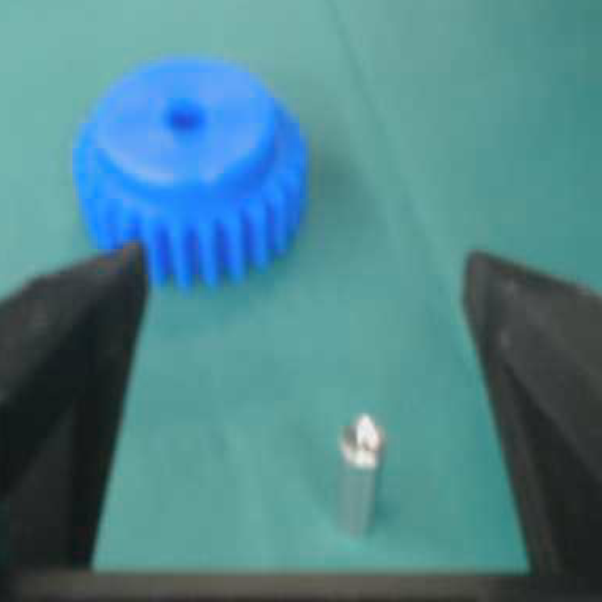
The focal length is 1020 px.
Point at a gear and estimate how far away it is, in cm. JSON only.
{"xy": [189, 169], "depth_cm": 32.4}
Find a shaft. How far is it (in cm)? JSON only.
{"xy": [358, 475], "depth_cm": 26.5}
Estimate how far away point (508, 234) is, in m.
0.365
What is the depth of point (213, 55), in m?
0.426
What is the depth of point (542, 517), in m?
0.131
